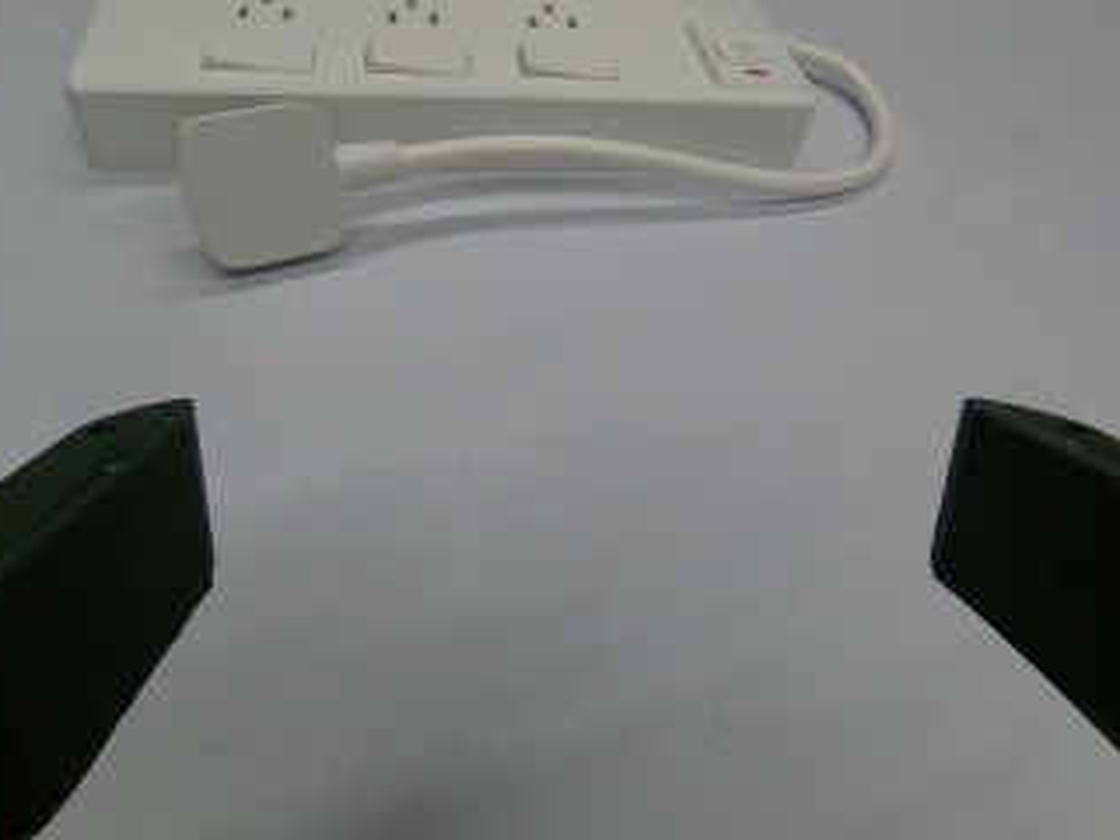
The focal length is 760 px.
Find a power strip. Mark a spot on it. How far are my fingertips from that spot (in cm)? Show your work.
Where the fingertips would meet: pixel (586, 470), depth ≈ 11.4 cm
Power strip: pixel (663, 75), depth ≈ 22.7 cm
Forward = object depth − fingertip depth = 22.7 − 11.4 = 11.3 cm
Right of the fingertips ≈ 3.3 cm
Down from the fingertips ≈ -11.1 cm
Straight-line distance = √(forward² + right² + down²) = √(11.3² + 3.3² + (-11.1)²) = 16.2 cm
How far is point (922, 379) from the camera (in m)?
0.196
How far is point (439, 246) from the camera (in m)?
0.207
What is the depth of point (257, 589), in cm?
14.5
